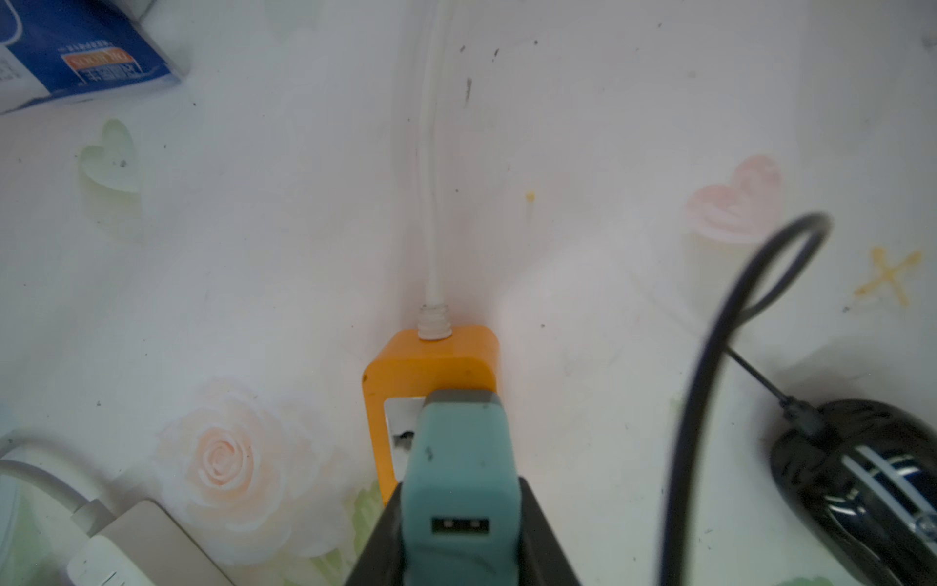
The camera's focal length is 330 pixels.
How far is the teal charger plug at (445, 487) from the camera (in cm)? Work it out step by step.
Real size: about 2.6 cm
Edge pixels: (401, 487), (520, 487)
Apparent size = 520 - 401 = 119 px
Distance from the camera = focal length * real size / apparent size = 330 * 2.6 / 119 = 7.2 cm
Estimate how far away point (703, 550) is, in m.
0.166
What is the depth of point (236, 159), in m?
0.162
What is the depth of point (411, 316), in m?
0.164
